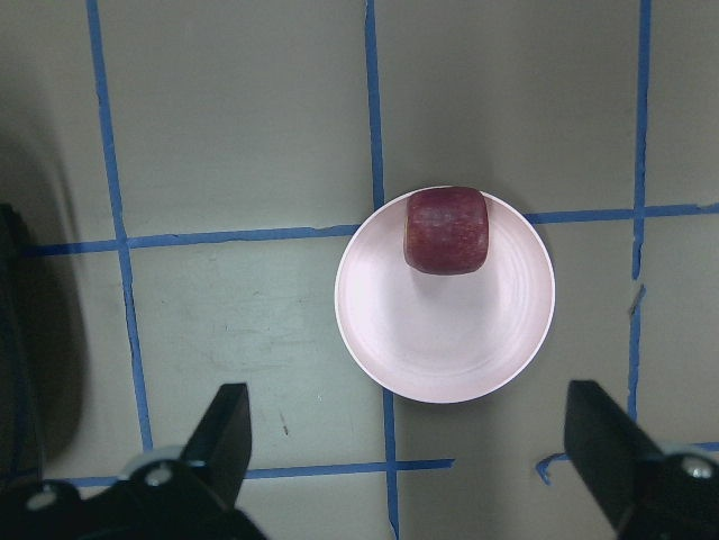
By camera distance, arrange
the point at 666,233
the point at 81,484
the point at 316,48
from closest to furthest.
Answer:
the point at 316,48 < the point at 666,233 < the point at 81,484

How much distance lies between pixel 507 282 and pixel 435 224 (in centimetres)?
12.6

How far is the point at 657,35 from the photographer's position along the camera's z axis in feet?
1.496

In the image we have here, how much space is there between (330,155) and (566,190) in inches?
8.51

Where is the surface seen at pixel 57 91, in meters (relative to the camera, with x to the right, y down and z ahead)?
(-0.272, -0.154, 0.458)

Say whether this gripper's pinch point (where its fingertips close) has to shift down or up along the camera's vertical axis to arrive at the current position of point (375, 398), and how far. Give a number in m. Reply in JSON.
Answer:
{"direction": "down", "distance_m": 0.088}

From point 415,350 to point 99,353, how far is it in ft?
0.982

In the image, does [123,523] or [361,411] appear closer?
[123,523]

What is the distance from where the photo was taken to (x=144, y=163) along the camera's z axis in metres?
0.470

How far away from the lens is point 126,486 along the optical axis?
0.098 m

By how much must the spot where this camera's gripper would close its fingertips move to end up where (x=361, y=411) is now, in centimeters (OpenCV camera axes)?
(-1.9, 10.0, 35.2)

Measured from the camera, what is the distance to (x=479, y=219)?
400 millimetres

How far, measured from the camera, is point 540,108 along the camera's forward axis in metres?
0.466

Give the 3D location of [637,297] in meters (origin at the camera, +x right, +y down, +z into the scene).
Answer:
(0.254, 0.028, 0.495)

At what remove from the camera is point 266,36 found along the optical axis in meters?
0.453

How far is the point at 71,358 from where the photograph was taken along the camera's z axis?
1.635ft

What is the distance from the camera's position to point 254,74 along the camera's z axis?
0.458 m

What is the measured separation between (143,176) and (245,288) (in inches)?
5.33

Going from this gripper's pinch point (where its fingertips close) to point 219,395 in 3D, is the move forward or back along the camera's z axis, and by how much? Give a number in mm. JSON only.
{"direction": "back", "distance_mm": 24}

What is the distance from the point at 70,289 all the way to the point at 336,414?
276mm

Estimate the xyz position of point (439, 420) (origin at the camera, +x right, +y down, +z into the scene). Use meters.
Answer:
(0.070, 0.149, 0.514)

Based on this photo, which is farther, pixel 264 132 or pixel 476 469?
pixel 476 469

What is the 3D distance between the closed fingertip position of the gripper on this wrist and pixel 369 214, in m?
0.332

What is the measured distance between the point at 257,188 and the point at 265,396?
19.9cm

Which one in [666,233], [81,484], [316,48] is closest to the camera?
[316,48]

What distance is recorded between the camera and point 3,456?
0.457 metres
